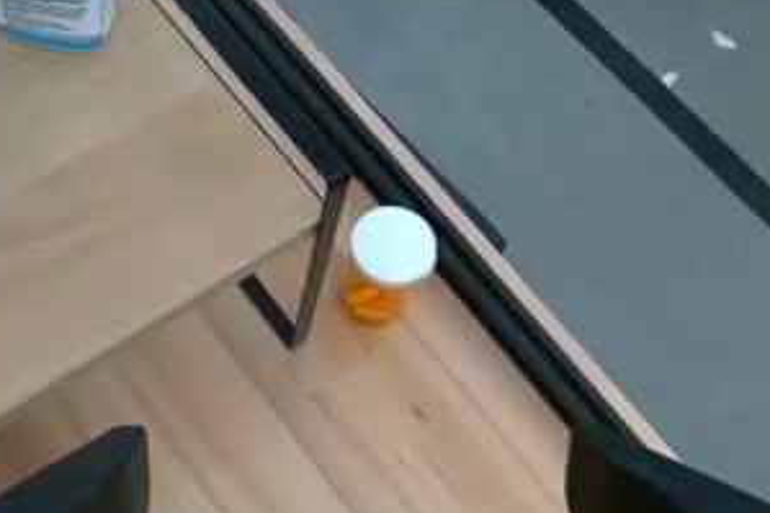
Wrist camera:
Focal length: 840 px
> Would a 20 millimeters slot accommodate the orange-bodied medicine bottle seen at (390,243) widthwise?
Nope.
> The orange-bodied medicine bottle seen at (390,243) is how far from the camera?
440 millimeters.
